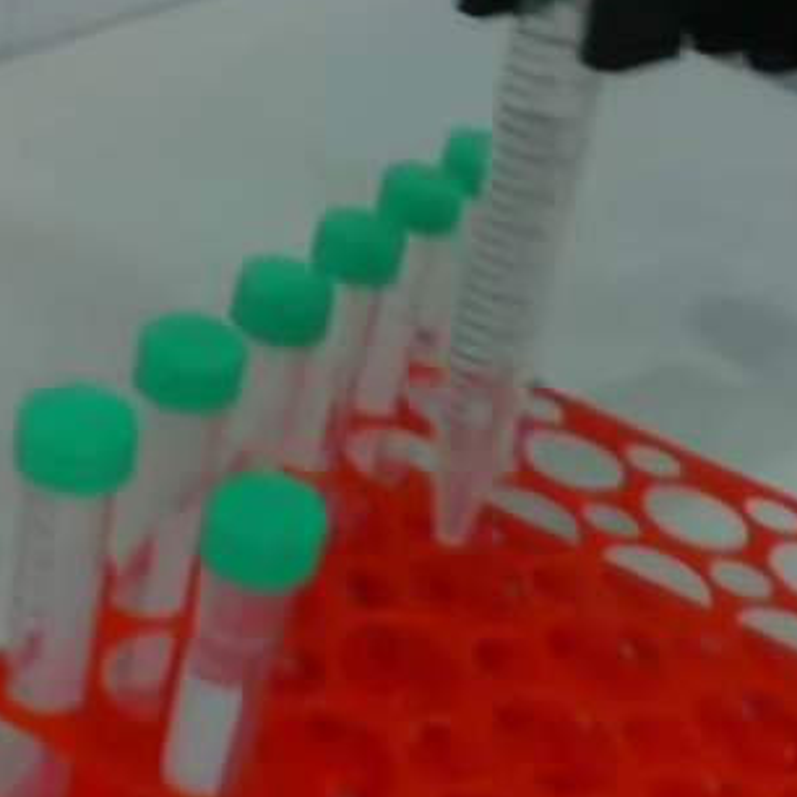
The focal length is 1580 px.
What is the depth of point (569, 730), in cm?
34.0
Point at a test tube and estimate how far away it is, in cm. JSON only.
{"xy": [266, 524], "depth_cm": 25.9}
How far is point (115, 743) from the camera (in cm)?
29.9
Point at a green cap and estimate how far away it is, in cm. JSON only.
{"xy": [76, 433], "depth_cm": 26.5}
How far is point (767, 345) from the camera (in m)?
0.63
